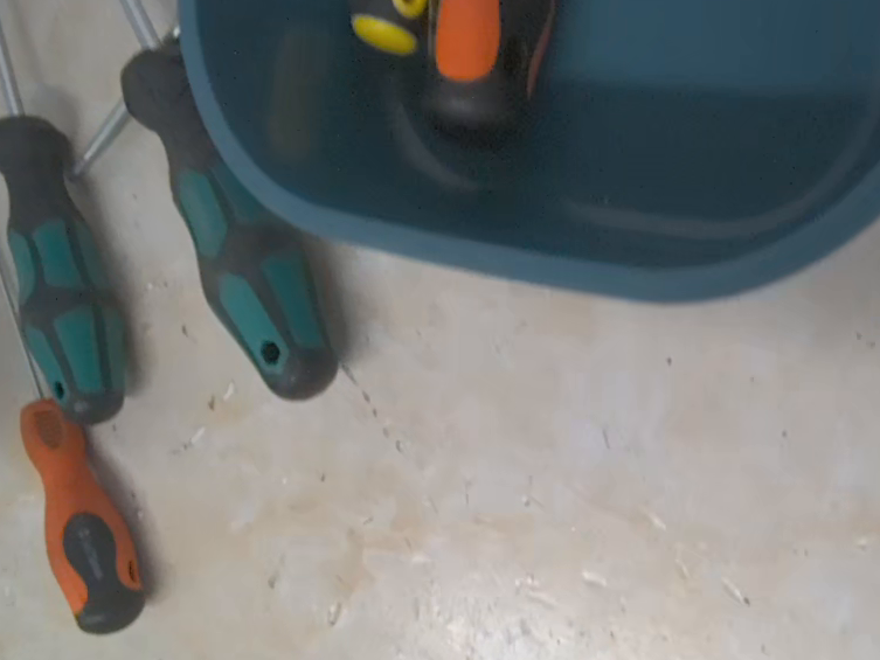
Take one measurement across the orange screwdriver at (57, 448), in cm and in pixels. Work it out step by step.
True size ~ 11.1 cm
Edges: (24, 349), (118, 629)
Size in pixels = sqrt((118 - 24)**2 + (629 - 349)**2) = 295 px
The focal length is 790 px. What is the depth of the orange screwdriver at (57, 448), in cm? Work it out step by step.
Depth = focal length * true size / size in pixels = 790 * 11.1 / 295 = 29.7 cm
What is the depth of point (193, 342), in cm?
27.3
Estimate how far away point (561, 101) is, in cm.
20.7
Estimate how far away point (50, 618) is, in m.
0.32
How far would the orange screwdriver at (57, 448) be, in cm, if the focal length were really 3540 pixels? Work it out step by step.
Depth = focal length * true size / size in pixels = 3540 * 11.1 / 295 = 133.2 cm
